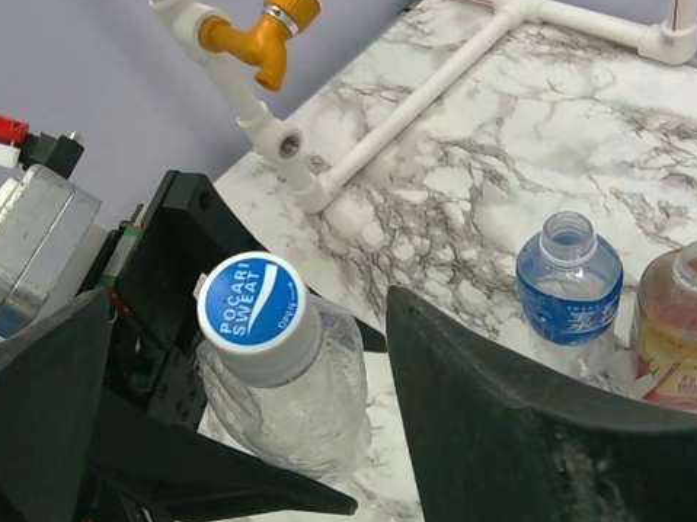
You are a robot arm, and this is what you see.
### Would the white cap at (258,319) take up more room on the table than the blue-labelled bottle at (569,268)?
no

### From the camera's spot, on which side of the blue-labelled bottle at (569,268) should I tell someone to look for the white cap at (258,319), left or right?
left

### Shifting my gaze from the white cap at (258,319) to the blue-labelled bottle at (569,268) in this shot, do my eyes move right or left?
right

### Which of the blue-labelled bottle at (569,268) or the white cap at (258,319) would a compact lightbox less easily hold for photographing?
the blue-labelled bottle

### If a portrait-mode effect kept the foreground crisp and blurred the background, which of the white cap at (258,319) or the blue-labelled bottle at (569,268) would end up sharper?
the white cap

### If the camera moved only as far as the blue-labelled bottle at (569,268) is away, would it still fall short of the white cap at (258,319)?
no

